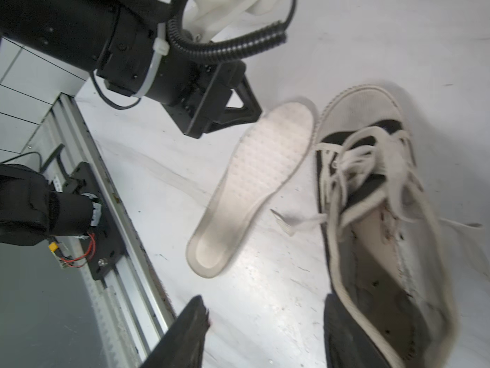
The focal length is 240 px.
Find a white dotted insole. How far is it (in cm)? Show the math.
Position in the image: (271, 150)
Edge pixels: (189, 264), (304, 105)
Apparent span = sqrt((304 - 189)^2 + (264 - 105)^2) = 196 px
Actual span ≈ 24.1 cm
Distance = focal length * actual span / apparent span = 240 * 24.1 / 196 = 29.5 cm
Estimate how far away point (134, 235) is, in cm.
36.3
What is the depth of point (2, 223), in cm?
27.5
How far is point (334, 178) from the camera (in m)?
0.190
